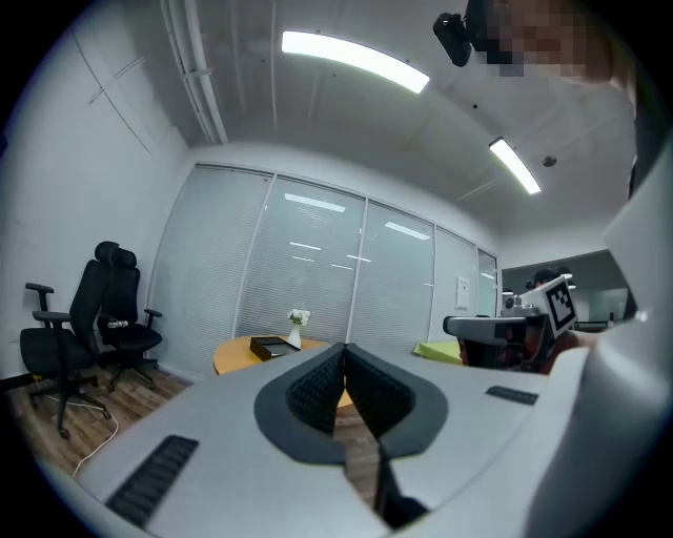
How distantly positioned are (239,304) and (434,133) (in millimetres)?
3393

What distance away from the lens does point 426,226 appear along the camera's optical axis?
2.021 metres

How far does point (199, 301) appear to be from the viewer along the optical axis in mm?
1235

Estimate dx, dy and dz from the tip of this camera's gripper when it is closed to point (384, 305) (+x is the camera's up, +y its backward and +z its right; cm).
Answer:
(-35.5, -157.6, 50.3)

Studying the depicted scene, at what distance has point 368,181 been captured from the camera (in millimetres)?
1876

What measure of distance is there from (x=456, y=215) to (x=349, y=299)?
2353mm

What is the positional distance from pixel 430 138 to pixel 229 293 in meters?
3.376

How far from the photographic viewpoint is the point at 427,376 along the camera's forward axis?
58mm

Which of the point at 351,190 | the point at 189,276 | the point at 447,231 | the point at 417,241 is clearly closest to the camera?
the point at 189,276

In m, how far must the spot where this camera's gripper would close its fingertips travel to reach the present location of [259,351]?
0.940

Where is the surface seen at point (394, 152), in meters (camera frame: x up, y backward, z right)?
(1.791, -2.063, 0.880)

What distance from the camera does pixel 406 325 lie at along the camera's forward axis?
172.3cm

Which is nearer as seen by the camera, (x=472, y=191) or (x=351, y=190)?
(x=351, y=190)

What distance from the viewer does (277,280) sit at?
146.6 centimetres

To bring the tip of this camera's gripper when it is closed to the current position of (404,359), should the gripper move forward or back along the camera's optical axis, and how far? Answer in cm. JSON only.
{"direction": "back", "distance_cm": 3.2}

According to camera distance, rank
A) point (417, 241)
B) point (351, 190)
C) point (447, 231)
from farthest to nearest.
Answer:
point (447, 231), point (417, 241), point (351, 190)

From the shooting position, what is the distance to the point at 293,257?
1.532 metres

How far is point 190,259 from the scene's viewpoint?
1257 millimetres

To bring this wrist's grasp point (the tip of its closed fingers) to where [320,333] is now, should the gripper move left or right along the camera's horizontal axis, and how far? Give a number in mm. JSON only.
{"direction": "left", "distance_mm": 183}

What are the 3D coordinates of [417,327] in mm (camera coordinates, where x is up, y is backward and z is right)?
(-725, -1759, 979)

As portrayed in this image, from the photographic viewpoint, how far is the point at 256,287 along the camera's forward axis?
1407 mm

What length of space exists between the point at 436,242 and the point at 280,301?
7.038ft

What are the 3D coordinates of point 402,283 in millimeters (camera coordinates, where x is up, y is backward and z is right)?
(-175, -1779, 752)

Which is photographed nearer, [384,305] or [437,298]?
[384,305]

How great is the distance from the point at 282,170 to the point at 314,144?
0.619 m

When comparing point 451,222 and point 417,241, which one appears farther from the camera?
point 451,222

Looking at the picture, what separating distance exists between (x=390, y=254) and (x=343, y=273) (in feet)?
2.030
